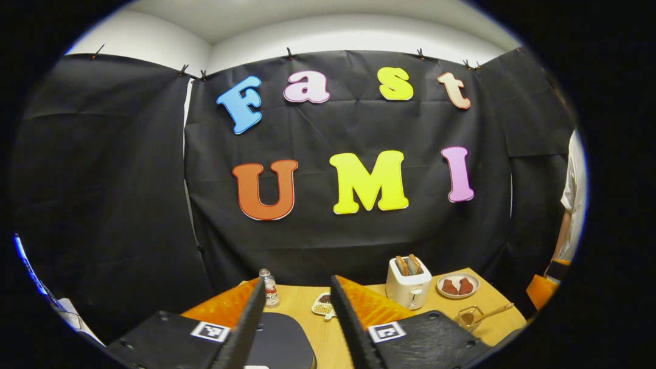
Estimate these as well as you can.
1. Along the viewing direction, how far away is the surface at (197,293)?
69.8 centimetres
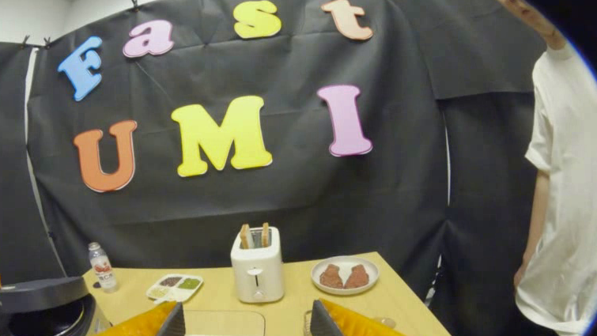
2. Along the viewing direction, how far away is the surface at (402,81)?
101.1 centimetres
